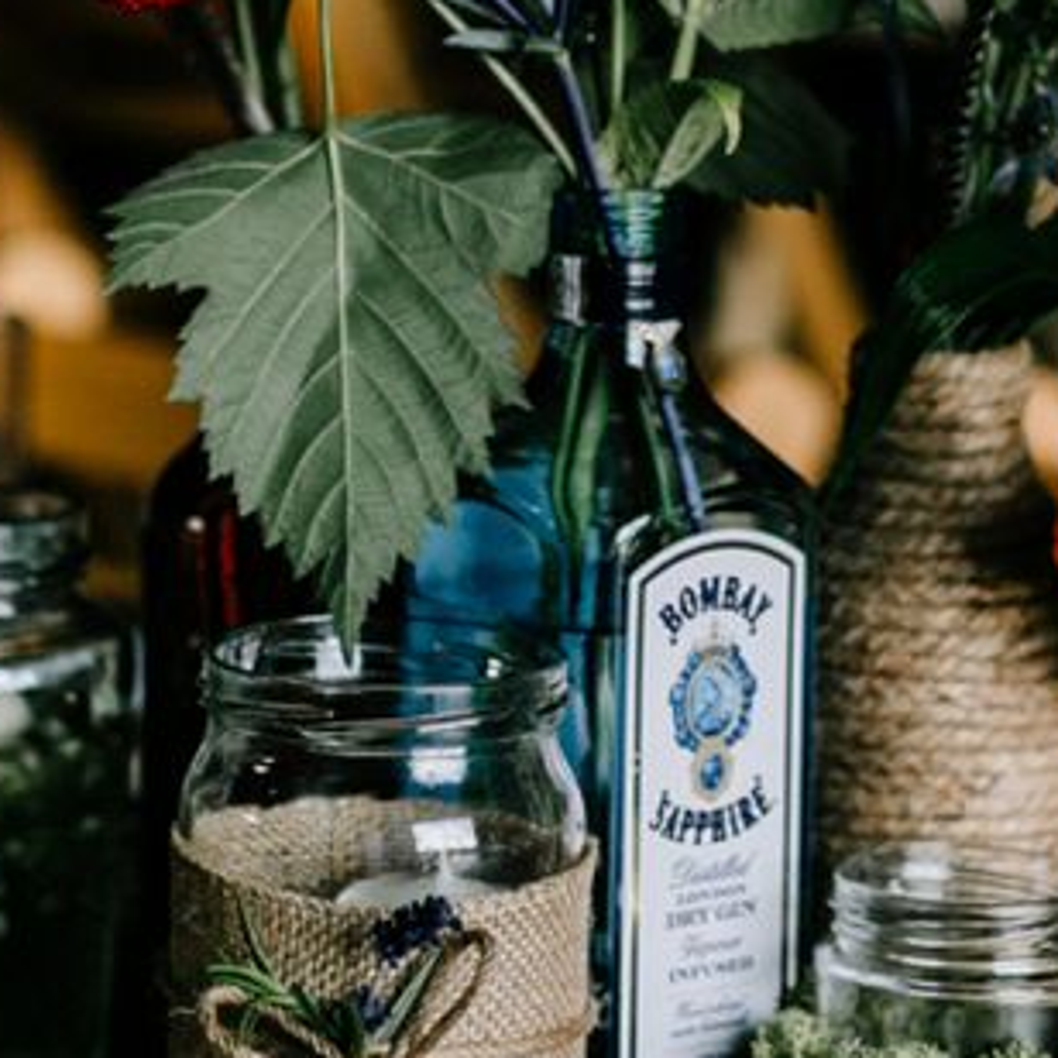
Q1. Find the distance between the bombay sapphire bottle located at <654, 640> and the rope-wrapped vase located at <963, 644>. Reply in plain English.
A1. The rope-wrapped vase located at <963, 644> lies at a distance from the bombay sapphire bottle located at <654, 640> of about 0.10 m.

